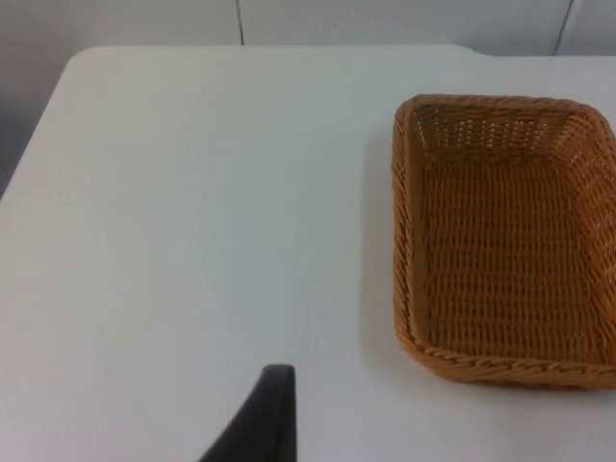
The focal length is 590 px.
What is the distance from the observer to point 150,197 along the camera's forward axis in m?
0.575

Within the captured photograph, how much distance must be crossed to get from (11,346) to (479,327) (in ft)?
1.213

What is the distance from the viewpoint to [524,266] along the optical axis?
1.658 feet

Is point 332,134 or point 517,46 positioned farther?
point 517,46

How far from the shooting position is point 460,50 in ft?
2.414

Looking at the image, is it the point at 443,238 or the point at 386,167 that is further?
the point at 386,167

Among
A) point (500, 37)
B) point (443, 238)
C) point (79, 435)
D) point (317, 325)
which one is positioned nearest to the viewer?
point (79, 435)

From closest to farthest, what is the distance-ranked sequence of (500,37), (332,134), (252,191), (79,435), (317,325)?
(79,435)
(317,325)
(252,191)
(332,134)
(500,37)

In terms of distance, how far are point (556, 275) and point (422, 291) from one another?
0.124 m

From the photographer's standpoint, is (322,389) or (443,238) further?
(443,238)

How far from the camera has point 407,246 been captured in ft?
1.477

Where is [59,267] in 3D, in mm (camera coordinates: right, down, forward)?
(-221, 22, 520)

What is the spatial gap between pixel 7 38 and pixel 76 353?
475 millimetres

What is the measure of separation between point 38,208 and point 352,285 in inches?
12.18

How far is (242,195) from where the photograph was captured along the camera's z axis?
22.67 inches

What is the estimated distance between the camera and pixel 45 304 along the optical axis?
495mm

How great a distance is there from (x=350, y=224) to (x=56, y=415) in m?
0.289

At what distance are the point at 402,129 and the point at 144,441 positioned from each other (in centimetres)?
33.6

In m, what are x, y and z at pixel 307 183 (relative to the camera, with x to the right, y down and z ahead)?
(-0.005, -0.058, 0.587)

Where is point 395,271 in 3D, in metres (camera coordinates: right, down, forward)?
(0.062, 0.023, 0.438)

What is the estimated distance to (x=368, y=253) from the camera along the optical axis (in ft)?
1.731

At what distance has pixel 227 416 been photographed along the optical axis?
0.431 metres

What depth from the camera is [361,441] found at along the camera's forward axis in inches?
16.49
